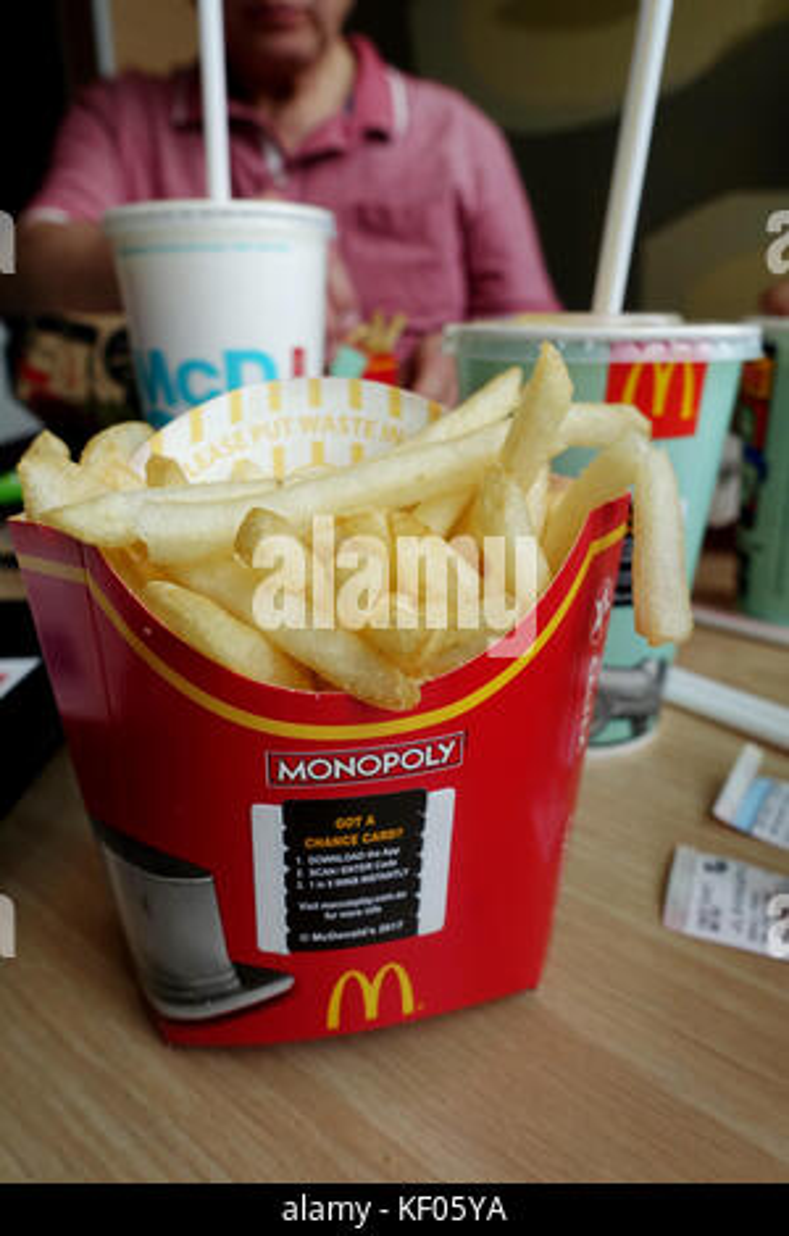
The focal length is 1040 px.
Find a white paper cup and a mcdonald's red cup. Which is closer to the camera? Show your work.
White paper cup: pixel (219, 295), depth: about 40.8 cm
Mcdonald's red cup: pixel (319, 779), depth: about 20.8 cm
Depths: 20.8 < 40.8
Closer: mcdonald's red cup
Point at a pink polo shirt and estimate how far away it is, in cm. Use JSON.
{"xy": [348, 164], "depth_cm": 90.9}
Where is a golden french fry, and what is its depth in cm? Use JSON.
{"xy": [303, 500], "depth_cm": 20.8}
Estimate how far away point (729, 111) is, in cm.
92.4
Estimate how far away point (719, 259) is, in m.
0.968
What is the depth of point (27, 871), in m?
0.292
